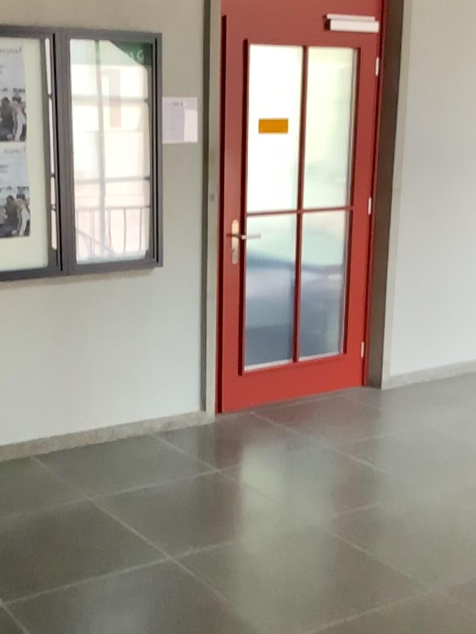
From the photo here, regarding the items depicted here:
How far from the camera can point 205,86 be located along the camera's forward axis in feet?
16.5

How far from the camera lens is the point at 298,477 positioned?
4.49m

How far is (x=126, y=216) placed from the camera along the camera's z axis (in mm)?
4915

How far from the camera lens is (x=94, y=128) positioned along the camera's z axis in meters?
4.71

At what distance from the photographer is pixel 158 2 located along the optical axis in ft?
15.8

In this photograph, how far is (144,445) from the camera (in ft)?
16.1

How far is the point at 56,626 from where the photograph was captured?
3119 mm

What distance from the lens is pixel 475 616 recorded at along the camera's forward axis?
3.26 m

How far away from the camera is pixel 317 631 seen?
10.3ft
